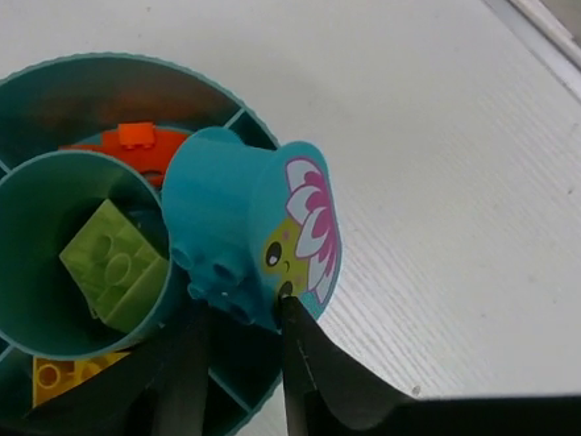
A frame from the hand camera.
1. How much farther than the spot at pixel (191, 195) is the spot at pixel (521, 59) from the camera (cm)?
Just about 16.3 centimeters.
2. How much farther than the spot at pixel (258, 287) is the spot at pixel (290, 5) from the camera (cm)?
Just about 15.9 centimeters.
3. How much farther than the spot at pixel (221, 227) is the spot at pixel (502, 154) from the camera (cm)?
Just about 15.6 centimeters.
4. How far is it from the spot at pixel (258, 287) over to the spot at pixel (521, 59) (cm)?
The distance is about 23.4 centimeters.
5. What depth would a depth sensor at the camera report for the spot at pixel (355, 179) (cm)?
Looks like 28.0 centimeters.
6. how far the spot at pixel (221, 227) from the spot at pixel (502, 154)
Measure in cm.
Estimated: 20.7 centimeters.
